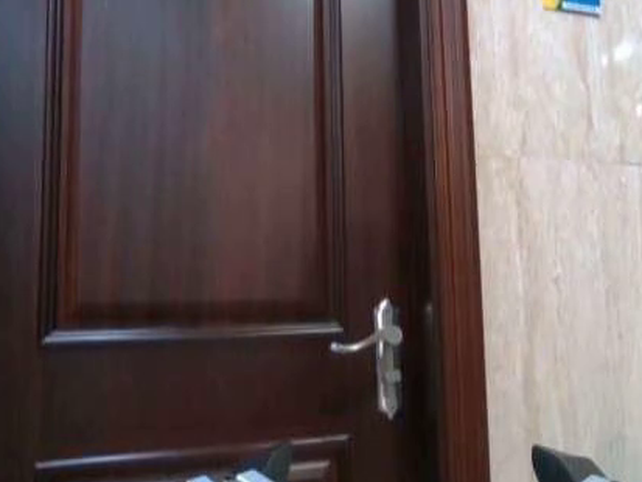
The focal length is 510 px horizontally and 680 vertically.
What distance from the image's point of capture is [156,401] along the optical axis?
78.5 cm

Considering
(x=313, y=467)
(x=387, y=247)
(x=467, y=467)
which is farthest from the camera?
(x=387, y=247)

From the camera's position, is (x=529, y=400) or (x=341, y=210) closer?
(x=529, y=400)

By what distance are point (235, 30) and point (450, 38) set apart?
35.9cm

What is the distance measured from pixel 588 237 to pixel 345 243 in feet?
1.368

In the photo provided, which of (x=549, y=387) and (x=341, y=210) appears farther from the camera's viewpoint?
(x=341, y=210)

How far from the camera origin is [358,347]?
82.4cm

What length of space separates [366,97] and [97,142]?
434 mm

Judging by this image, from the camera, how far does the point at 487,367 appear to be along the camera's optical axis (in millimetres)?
764

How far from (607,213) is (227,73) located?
2.212ft

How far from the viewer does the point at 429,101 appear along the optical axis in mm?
824

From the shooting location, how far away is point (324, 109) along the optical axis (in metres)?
0.900

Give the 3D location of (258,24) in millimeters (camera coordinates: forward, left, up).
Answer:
(910, 99, 276)

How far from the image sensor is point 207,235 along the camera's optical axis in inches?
33.02

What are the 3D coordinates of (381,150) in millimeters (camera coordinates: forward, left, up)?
(901, -112, 120)

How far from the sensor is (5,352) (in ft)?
2.525

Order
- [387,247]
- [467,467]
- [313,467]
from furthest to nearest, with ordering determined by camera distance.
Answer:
[387,247]
[313,467]
[467,467]

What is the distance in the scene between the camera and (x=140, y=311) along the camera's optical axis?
31.67 inches

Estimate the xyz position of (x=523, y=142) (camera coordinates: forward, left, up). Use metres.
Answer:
(0.834, -0.346, 0.127)

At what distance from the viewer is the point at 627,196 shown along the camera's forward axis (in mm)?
847

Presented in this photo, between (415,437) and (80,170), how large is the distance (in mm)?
605

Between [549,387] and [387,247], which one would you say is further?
[387,247]

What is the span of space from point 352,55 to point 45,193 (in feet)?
1.676
